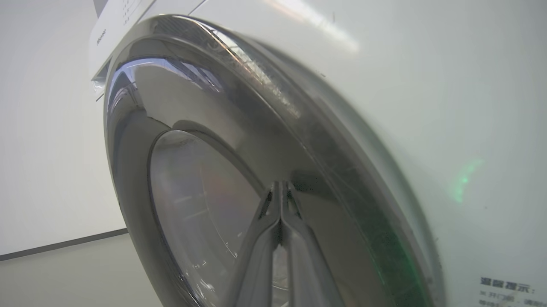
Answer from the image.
> From the camera, how far is the spot at pixel (x=139, y=284) in millimeters? Roughly is fine. Leave out the unit.
884
> Tell which is farther away: the spot at pixel (x=501, y=268) or the spot at pixel (x=36, y=195).
spot at pixel (x=36, y=195)
> Compute the depth difference, the spot at pixel (x=94, y=254) minus the spot at pixel (x=503, y=241). (Unit: millimeters) Roughly is fine. Leave out the unit.
1112
